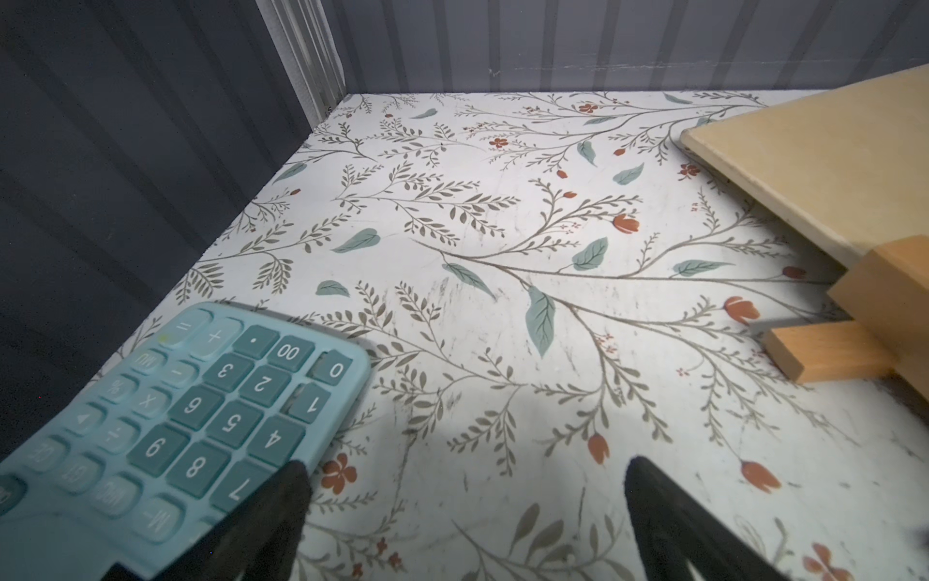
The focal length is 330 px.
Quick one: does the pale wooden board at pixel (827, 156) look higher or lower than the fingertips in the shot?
higher
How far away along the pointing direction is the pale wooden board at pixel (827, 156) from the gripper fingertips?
approximately 135 millimeters
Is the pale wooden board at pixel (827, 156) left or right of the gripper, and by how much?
right by 207 millimeters
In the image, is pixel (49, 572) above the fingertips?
no
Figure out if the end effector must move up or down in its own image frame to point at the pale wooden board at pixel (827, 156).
up
